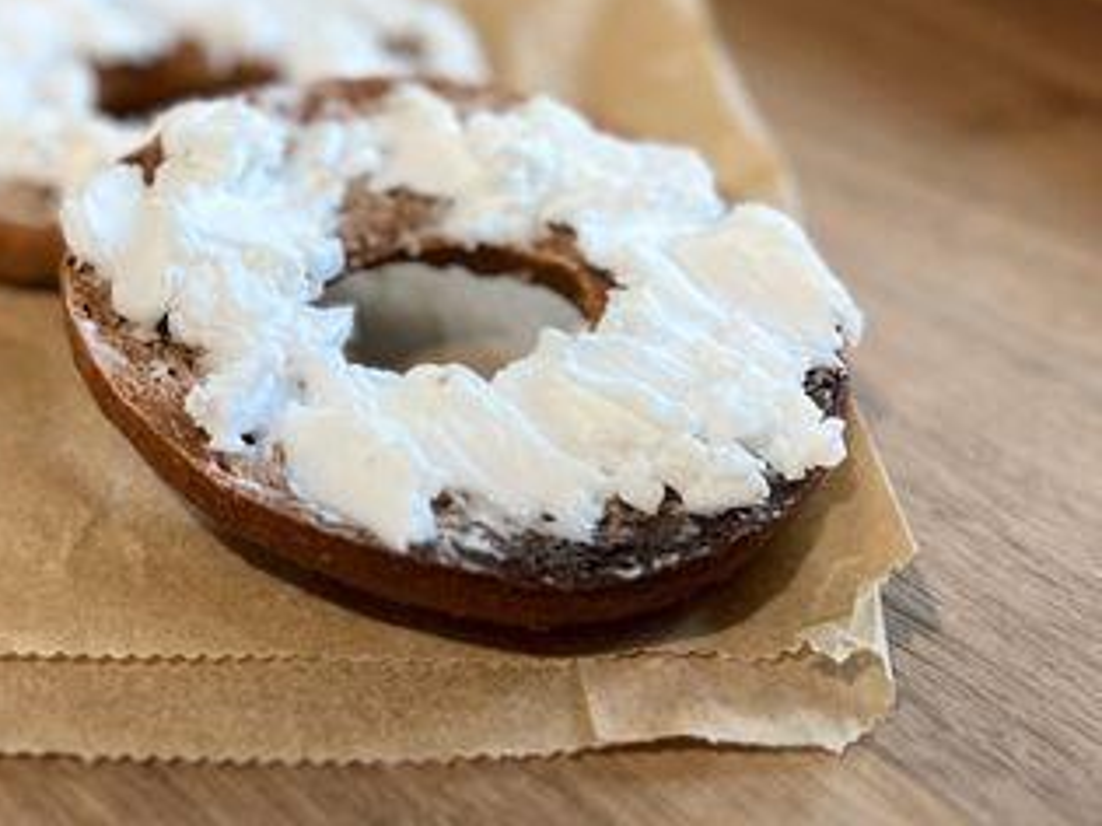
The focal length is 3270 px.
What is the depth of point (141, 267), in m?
0.454
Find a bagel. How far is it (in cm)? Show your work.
Location: (449, 439)
Edges: (71, 257), (841, 439)
Size in pixels = sqrt((841 - 71)^2 + (439 - 257)^2) = 791 px
Physical size: about 10.7 cm
Distance = focal length * physical size / size in pixels = 3270 * 10.7 / 791 = 44.2 cm
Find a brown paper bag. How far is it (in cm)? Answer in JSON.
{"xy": [103, 582], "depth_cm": 44.1}
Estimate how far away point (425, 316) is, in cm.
49.1
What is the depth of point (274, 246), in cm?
45.8
